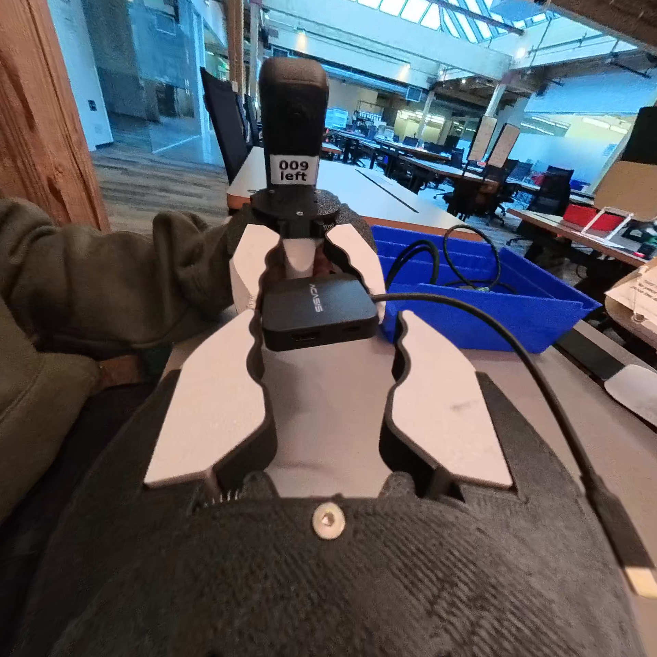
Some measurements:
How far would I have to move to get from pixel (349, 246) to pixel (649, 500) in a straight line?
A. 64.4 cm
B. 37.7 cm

B

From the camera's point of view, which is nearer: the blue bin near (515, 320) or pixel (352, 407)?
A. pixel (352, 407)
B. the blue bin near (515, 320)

A

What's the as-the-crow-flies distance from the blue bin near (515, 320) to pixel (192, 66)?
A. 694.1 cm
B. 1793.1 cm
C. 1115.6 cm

A

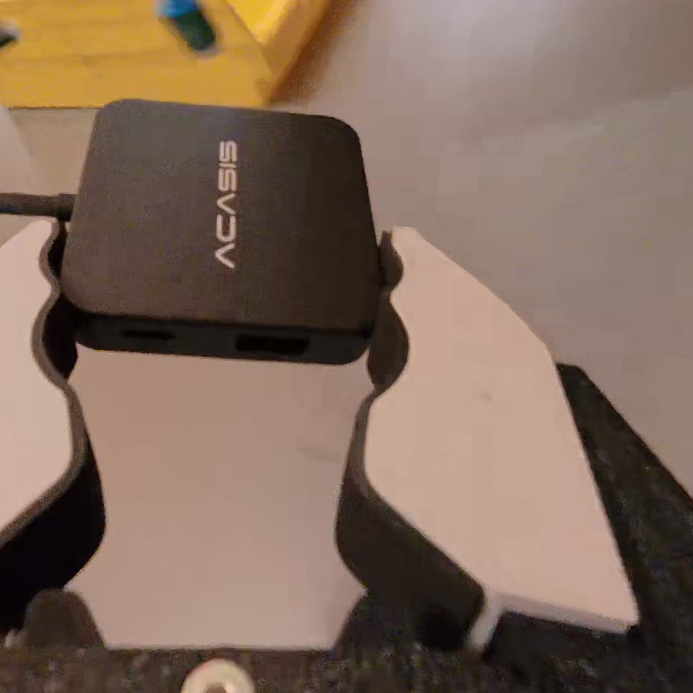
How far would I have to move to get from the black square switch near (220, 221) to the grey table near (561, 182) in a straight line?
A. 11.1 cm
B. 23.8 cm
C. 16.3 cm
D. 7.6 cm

B

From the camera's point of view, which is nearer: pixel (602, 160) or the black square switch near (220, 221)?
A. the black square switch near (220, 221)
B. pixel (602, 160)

A

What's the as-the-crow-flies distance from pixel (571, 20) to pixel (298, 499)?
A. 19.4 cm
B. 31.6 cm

B

